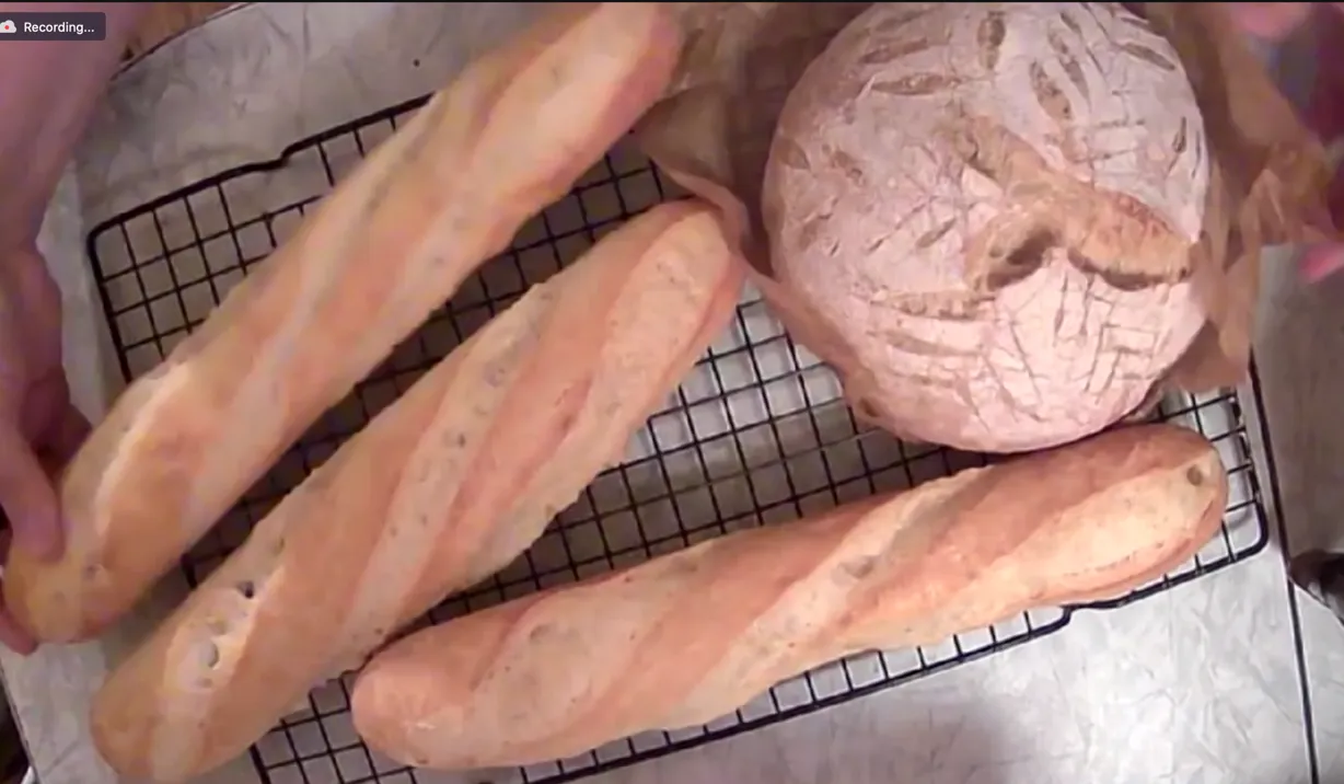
Please determine how far apart the point at (x=1046, y=166) and the baguette at (x=788, y=600) are. -> about 20.0 cm
Where along the depth axis is the baguette at (x=788, y=600), counting from the camera? -> about 84.5 cm
what depth is the point at (x=93, y=347) at -> about 93.4 cm
